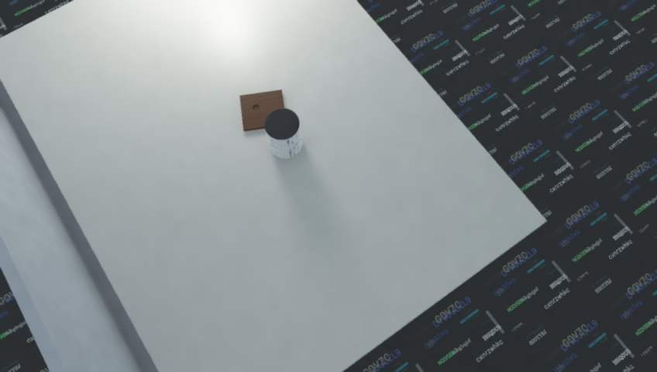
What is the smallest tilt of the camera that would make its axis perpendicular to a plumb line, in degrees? 70
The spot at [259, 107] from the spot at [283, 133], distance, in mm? 173
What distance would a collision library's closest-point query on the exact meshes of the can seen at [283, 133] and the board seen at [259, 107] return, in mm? 11
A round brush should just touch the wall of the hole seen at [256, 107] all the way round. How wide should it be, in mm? 17
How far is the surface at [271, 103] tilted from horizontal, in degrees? 0
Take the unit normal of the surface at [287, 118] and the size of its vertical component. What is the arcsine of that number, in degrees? 90
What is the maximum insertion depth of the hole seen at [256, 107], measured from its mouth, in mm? 4
